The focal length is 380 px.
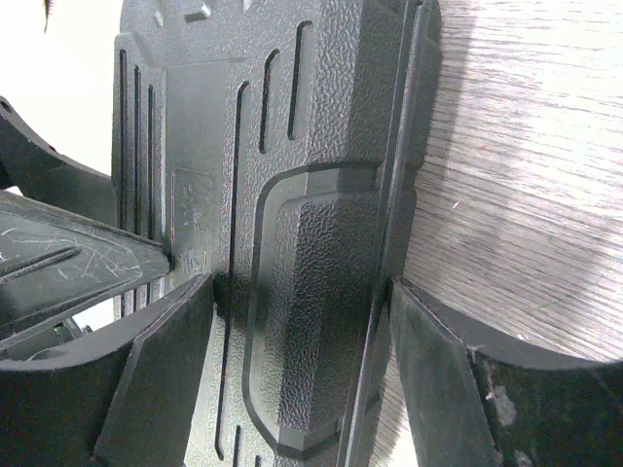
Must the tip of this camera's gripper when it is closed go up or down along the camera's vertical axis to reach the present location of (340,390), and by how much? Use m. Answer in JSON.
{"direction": "down", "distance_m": 0.031}

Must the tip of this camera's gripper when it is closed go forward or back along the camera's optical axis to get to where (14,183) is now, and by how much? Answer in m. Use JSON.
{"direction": "forward", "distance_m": 0.064}

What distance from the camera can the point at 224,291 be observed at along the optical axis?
0.14 metres

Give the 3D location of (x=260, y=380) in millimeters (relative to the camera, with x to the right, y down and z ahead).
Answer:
(-15, 47, 126)

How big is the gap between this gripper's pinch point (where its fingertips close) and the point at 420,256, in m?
0.05

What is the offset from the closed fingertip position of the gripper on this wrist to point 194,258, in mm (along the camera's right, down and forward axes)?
(-42, -10, 1)

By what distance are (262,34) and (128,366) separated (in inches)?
3.72

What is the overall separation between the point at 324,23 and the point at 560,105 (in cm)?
7.6

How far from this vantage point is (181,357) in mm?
110

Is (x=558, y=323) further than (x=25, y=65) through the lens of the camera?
No

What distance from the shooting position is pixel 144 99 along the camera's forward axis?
0.533 feet

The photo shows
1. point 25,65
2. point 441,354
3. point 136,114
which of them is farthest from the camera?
point 25,65

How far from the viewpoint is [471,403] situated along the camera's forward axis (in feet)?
0.24

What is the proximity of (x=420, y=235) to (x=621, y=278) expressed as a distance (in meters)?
0.06

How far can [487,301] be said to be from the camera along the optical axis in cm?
13.5

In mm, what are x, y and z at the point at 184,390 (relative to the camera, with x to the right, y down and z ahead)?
(-36, 45, 112)

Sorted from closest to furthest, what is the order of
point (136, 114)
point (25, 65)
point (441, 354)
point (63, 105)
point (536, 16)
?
point (441, 354)
point (536, 16)
point (136, 114)
point (63, 105)
point (25, 65)

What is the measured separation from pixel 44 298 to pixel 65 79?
0.976 ft

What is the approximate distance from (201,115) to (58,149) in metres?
0.34

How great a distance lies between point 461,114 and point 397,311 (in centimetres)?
7.3

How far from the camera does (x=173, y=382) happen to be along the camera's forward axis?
103mm

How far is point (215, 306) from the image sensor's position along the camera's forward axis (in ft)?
0.47

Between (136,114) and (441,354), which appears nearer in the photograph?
(441,354)

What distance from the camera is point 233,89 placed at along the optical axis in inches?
4.76

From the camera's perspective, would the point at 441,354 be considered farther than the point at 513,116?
No

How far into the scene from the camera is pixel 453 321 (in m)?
0.10

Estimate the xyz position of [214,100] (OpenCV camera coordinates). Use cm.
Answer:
(-3.1, -4.6, 12.8)
